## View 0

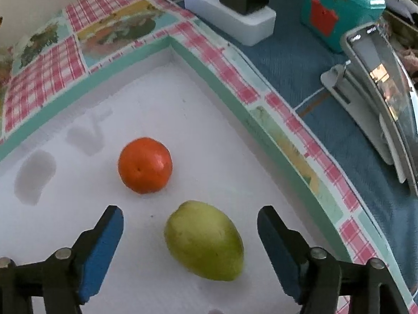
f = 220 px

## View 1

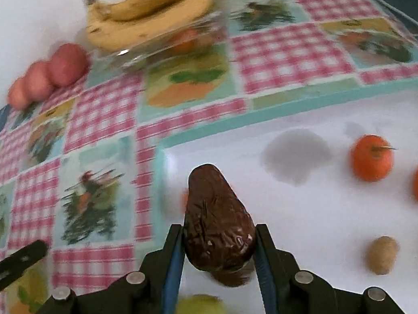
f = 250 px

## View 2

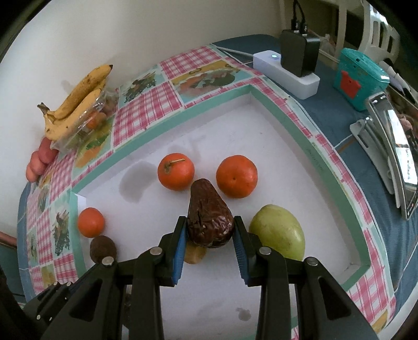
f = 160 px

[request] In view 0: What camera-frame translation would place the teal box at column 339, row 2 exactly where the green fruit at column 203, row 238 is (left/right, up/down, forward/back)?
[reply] 14.3 cm to the left, then 19.1 cm down, then 4.1 cm back
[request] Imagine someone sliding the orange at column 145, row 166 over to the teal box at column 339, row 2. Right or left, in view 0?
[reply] right
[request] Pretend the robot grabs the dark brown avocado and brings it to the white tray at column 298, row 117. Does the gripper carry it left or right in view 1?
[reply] right
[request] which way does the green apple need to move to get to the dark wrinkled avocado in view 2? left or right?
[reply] left
